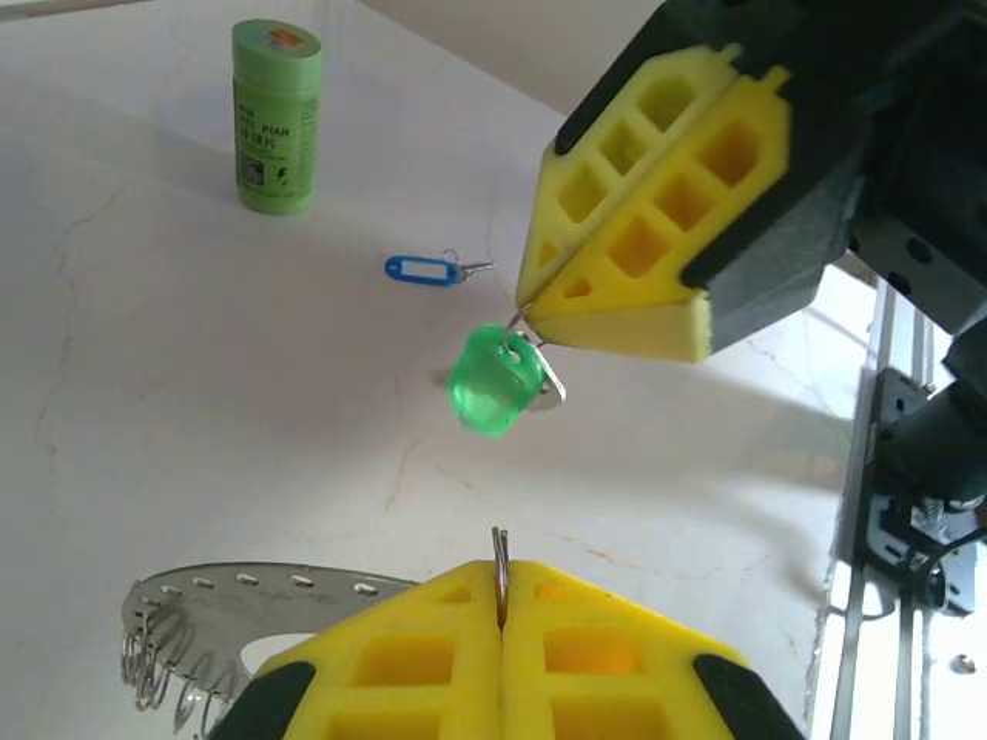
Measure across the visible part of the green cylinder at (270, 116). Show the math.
True span: about 4.8 cm
Opposite edges: (235, 116), (316, 116)
Apparent span = 316 - 235 = 81 px
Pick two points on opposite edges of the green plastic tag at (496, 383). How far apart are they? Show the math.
True span: about 2.0 cm
Opposite edges: (462, 353), (524, 409)
Apparent span = sqrt((524 - 462)^2 + (409 - 353)^2) = 84 px
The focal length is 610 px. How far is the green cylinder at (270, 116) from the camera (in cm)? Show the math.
Depth = focal length * true span / apparent span = 610 * 4.8 / 81 = 36.1 cm
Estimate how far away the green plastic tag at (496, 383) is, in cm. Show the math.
Depth = focal length * true span / apparent span = 610 * 2.0 / 84 = 14.5 cm
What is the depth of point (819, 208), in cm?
10.5
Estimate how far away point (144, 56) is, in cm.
49.1
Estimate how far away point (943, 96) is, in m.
0.104
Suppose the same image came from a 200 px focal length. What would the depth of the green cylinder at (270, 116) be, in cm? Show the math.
Depth = focal length * true span / apparent span = 200 * 4.8 / 81 = 11.9 cm
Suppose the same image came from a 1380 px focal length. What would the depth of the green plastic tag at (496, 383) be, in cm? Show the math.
Depth = focal length * true span / apparent span = 1380 * 2.0 / 84 = 32.9 cm
